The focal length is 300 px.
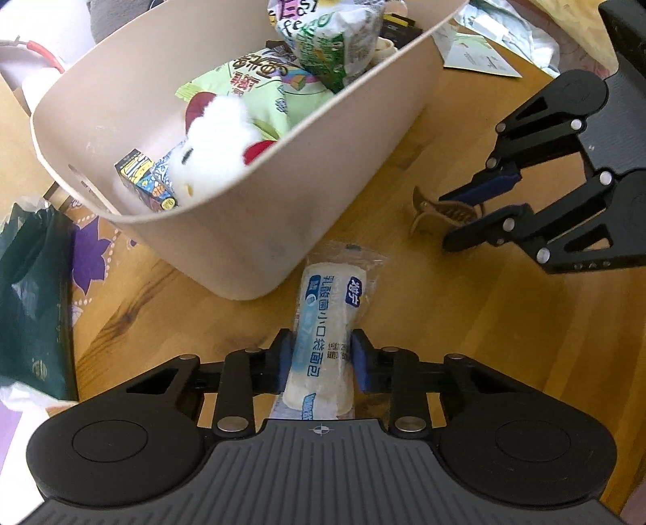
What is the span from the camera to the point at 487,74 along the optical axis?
275mm

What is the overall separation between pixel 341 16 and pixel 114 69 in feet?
0.543

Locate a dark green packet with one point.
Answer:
(28, 291)

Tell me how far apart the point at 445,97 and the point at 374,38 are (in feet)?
0.509

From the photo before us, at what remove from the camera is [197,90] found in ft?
0.570

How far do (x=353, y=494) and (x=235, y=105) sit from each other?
146 mm

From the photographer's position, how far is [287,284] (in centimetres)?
18.4

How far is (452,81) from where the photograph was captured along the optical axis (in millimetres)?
263

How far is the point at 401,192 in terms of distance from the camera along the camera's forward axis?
206mm

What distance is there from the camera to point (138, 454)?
0.044m

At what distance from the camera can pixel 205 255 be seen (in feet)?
0.324

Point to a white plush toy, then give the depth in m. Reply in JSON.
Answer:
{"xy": [213, 141], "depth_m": 0.111}

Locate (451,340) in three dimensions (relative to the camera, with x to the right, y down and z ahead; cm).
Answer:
(7.8, 4.3, 17.0)

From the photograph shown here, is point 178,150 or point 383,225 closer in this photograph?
point 178,150

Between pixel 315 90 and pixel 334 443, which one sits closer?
pixel 334 443

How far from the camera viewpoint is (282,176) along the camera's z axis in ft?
0.291

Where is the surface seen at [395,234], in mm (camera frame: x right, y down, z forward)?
(47, -24, 195)

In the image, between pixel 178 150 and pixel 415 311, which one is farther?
pixel 415 311

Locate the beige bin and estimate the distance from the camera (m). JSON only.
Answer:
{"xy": [282, 210], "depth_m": 0.106}

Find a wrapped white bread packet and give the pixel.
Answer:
[331, 318]

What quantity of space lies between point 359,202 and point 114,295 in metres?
0.191
